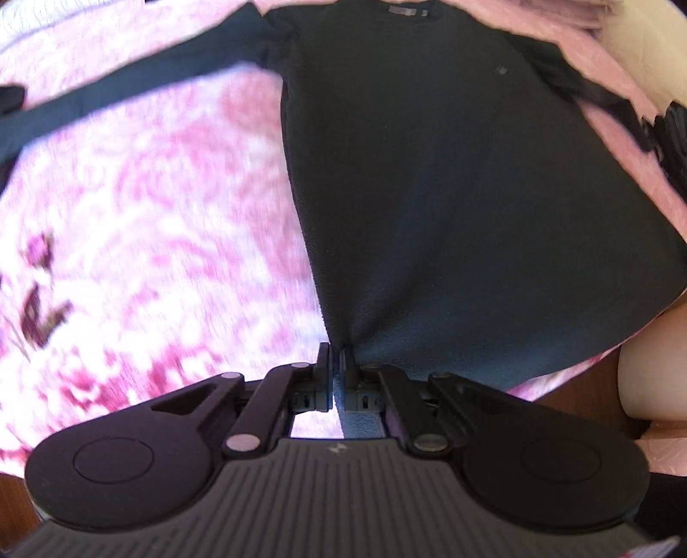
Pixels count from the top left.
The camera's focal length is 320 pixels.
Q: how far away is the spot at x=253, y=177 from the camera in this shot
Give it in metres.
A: About 0.24 metres
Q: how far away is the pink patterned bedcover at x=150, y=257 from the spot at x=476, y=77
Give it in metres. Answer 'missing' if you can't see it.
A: About 0.32 metres
